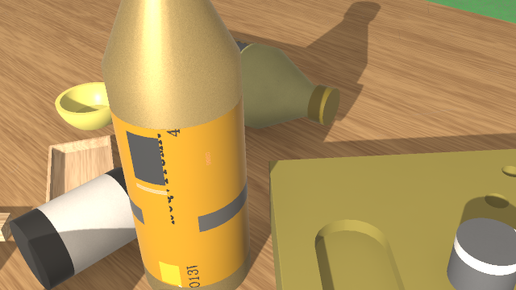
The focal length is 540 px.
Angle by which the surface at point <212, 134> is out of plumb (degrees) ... 0
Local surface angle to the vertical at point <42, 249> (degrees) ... 41
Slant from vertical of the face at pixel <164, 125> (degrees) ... 1
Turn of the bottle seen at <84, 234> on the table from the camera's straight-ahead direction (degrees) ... 47
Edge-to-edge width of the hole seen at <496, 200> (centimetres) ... 1.3
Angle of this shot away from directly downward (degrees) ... 55
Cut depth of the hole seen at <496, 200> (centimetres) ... 0.9
